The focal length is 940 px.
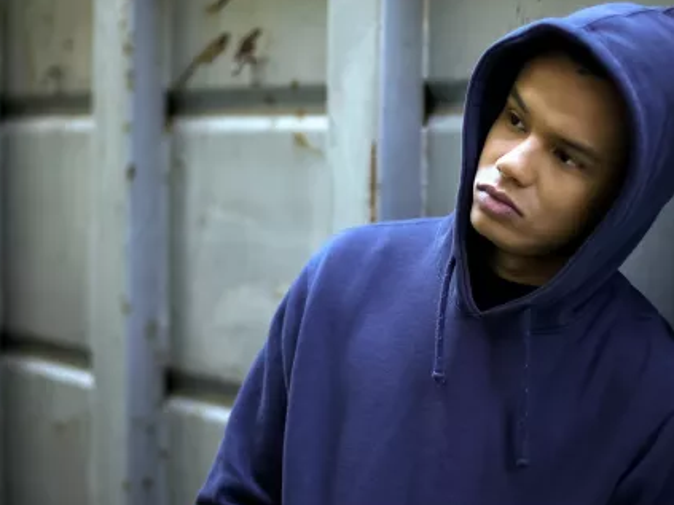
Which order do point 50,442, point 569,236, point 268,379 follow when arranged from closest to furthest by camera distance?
1. point 569,236
2. point 268,379
3. point 50,442

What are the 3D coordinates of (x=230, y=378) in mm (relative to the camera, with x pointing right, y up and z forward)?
(-212, -250, 1875)

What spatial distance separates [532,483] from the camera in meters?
1.14

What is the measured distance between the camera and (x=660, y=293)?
1.30 meters

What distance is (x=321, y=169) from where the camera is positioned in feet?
5.55

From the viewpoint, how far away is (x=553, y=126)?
3.45 ft

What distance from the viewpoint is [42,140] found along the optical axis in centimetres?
223

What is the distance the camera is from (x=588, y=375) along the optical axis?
114 centimetres

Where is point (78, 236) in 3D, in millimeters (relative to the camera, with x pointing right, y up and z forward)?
(-592, 37, 2170)

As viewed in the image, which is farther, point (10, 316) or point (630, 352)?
point (10, 316)

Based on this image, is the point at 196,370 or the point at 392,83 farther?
the point at 196,370

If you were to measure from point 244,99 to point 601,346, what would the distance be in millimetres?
935

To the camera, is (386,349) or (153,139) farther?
(153,139)

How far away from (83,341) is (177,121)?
1.91 feet

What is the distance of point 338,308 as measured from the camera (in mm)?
1296

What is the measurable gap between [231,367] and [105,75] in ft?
2.14

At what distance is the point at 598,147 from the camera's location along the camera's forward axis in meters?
1.04

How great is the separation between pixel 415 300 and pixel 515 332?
0.15 metres

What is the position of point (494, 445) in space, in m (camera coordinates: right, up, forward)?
(0.19, -0.24, 1.16)

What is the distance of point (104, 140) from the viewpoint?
1957 millimetres

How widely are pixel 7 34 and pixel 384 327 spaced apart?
59.5 inches

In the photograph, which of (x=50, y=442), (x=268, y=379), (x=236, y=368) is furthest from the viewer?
(x=50, y=442)

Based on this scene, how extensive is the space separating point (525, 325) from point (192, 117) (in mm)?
1006
